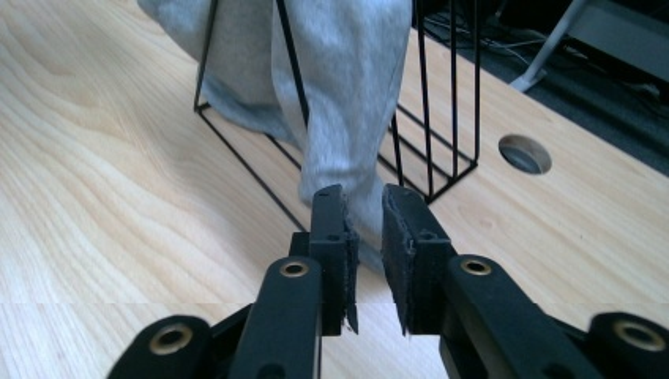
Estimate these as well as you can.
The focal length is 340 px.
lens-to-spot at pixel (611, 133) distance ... 1352 millimetres
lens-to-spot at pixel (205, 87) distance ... 296 millimetres
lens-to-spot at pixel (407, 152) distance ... 295 millimetres
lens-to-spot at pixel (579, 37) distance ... 1282 millimetres
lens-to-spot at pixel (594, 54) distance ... 1604 millimetres
